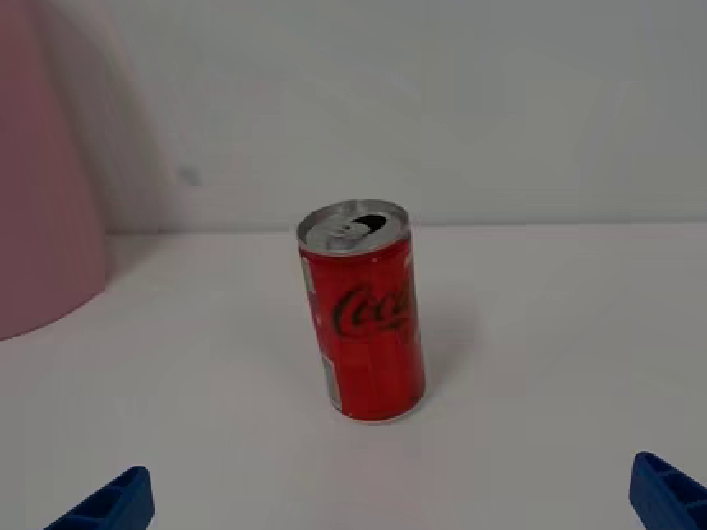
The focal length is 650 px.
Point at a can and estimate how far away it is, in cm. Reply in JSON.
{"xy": [365, 315], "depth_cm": 29.5}
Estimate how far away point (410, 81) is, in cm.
46.5
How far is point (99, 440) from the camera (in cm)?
34.6
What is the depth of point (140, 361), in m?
0.404
